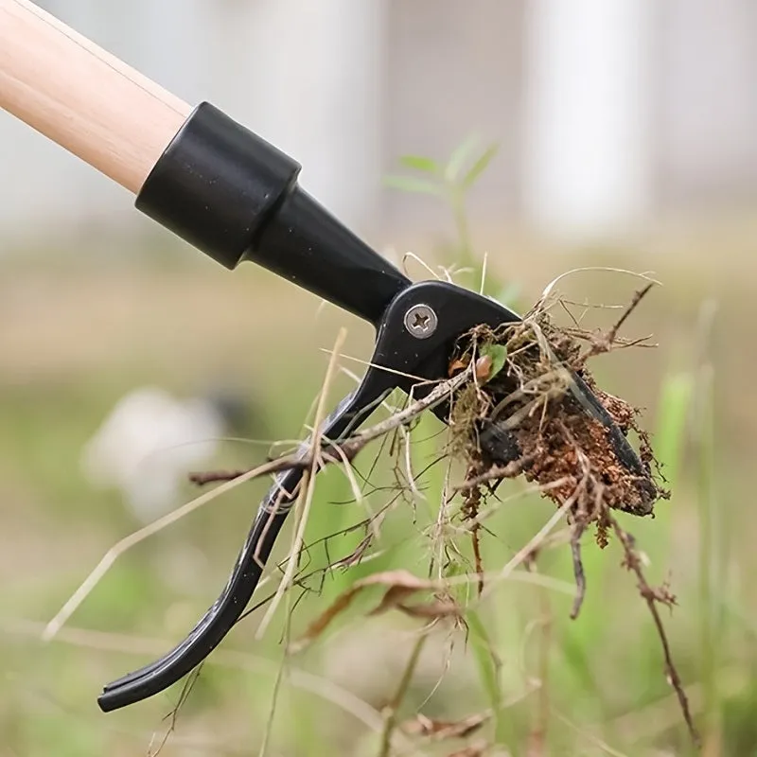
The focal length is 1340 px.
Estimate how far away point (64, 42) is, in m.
0.322
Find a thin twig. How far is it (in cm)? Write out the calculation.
Position in the image: (658, 620)
Edge pixels: (610, 516), (699, 745)
Size in pixels = √((699 − 610)² + (745 − 516)²) = 246 px
True size ≈ 5.8 cm
Distance from the camera = focal length × true size / size in pixels = 1340 × 5.8 / 246 = 31.6 cm
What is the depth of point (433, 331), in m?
0.335
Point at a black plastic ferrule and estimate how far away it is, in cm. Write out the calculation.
Position in the image: (261, 214)
Edge pixels: (165, 151), (390, 301)
Size in pixels = √((390 − 165)² + (301 − 151)²) = 270 px
True size ≈ 6.5 cm
Distance from the camera = focal length × true size / size in pixels = 1340 × 6.5 / 270 = 32.3 cm
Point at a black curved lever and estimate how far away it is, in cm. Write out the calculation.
Position in the image: (340, 426)
Edge pixels: (109, 710), (468, 293)
Size in pixels = √((468 − 109)² + (710 − 293)²) = 550 px
True size ≈ 13.6 cm
Distance from the camera = focal length × true size / size in pixels = 1340 × 13.6 / 550 = 33.1 cm
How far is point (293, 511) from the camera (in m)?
0.338
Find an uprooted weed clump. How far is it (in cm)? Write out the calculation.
Position in the image: (550, 421)
Edge pixels: (463, 336), (650, 514)
Size in pixels = √((650 − 463)² + (514 − 336)²) = 258 px
True size ≈ 6.4 cm
Distance from the camera = focal length × true size / size in pixels = 1340 × 6.4 / 258 = 33.2 cm
